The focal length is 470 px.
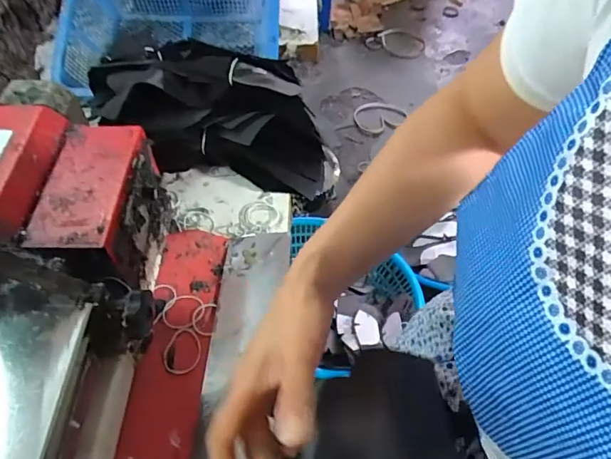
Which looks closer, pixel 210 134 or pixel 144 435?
pixel 144 435

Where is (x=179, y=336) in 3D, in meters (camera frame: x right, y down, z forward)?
(-0.152, 0.130, 0.575)

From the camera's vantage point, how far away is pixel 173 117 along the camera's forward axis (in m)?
0.68

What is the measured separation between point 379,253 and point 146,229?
0.30m

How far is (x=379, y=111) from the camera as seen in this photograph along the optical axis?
1.93 metres

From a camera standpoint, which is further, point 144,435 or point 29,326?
point 144,435

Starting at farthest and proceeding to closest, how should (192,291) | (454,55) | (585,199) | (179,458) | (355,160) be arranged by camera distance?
(454,55) → (355,160) → (192,291) → (179,458) → (585,199)

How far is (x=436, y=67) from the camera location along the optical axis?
209.6cm

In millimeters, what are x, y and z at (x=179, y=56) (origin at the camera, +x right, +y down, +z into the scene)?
(-189, -260, 714)

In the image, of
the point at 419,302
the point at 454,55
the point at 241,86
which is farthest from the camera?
the point at 454,55

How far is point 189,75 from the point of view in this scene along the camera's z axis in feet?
2.25

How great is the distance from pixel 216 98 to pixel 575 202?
1.895 ft

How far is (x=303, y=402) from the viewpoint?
0.28 meters

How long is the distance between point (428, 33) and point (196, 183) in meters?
1.90

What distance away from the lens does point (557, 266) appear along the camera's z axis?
0.22 meters

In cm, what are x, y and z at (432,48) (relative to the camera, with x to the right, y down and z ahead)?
(58.2, -83.0, 217.2)

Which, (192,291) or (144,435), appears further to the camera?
(192,291)

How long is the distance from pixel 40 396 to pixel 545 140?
1.259ft

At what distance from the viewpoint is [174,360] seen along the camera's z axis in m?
0.56

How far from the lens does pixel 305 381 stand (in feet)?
0.95

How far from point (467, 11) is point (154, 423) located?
241.3 centimetres

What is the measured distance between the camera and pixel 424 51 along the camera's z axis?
2.18 meters

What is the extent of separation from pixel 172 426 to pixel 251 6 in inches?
32.33
